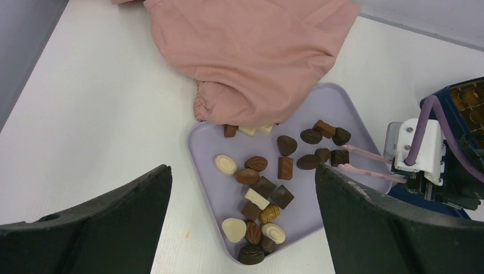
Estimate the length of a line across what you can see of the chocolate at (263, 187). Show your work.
Physical size ~ 2.8 cm
Endpoints: (256, 182), (272, 193)
Apparent size = sqrt((272 - 256)**2 + (193 - 182)**2) = 19 px
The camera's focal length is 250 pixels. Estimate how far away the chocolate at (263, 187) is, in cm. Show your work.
Distance = focal length * physical size / apparent size = 250 * 2.8 / 19 = 36.8 cm
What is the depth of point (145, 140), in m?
0.38
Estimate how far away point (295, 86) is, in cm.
38.3
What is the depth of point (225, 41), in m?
0.39
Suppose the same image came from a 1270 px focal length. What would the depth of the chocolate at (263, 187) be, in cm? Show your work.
Distance = focal length * physical size / apparent size = 1270 * 2.8 / 19 = 187.2 cm
